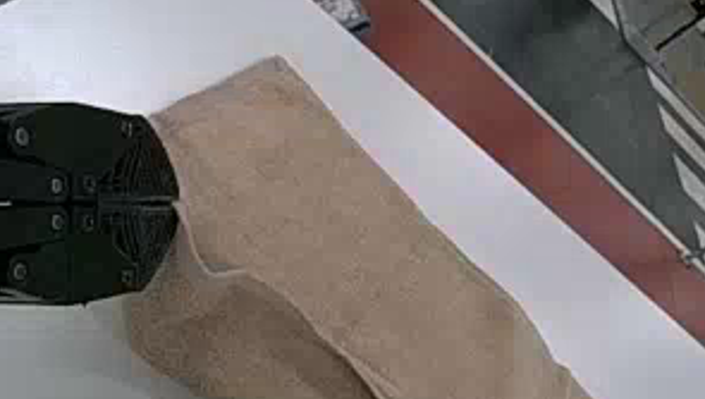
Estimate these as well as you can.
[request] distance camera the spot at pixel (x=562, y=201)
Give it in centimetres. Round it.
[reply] 272 cm
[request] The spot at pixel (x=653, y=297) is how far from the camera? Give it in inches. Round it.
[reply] 109 in
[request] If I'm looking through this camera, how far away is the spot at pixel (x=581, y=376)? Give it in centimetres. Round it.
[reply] 49 cm
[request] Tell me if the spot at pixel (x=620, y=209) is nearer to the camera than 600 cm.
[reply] yes
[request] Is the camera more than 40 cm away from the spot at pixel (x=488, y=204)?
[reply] yes
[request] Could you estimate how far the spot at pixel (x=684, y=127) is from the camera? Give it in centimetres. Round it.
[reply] 537 cm
